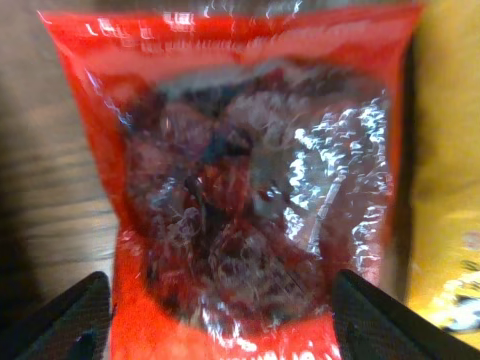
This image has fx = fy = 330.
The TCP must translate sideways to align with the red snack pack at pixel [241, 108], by 7 millimeters right.
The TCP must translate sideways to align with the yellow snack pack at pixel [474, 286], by 82 millimeters right.
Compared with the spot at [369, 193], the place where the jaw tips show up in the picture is lower.
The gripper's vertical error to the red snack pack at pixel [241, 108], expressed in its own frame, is 52 millimeters up.
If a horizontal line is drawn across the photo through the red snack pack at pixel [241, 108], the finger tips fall below it.
